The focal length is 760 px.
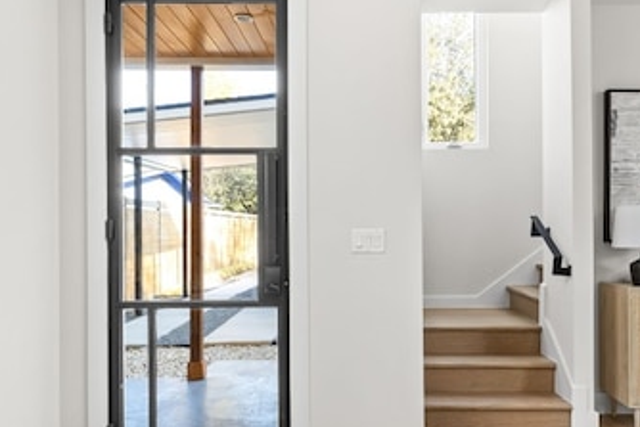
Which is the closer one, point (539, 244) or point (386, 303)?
point (386, 303)

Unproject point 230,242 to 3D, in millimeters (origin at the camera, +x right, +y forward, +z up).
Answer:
(-443, 3822, -146)

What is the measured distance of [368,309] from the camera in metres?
3.76

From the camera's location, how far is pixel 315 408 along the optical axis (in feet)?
12.3

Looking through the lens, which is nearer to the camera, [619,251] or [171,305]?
[171,305]

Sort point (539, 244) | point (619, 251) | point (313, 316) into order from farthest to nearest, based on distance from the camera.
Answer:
point (539, 244) → point (619, 251) → point (313, 316)

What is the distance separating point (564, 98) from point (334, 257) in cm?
181

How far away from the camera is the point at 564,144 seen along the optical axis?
451cm

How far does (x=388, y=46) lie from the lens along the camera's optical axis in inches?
149

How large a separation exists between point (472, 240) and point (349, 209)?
242cm

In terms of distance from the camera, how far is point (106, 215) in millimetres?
3817

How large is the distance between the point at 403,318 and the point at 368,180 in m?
0.71

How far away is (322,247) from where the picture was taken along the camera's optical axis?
3.77 metres

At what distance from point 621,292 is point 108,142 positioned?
9.83 feet

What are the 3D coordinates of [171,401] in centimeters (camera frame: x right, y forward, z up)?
(-74, 380, -94)

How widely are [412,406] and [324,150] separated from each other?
135 cm

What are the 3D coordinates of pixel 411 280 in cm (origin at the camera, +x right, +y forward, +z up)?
(46, 375, -34)

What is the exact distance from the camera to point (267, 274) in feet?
12.5

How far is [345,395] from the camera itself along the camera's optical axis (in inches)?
147

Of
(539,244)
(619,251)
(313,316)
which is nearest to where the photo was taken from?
(313,316)

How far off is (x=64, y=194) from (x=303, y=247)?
1.21 metres

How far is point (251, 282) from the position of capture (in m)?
3.81
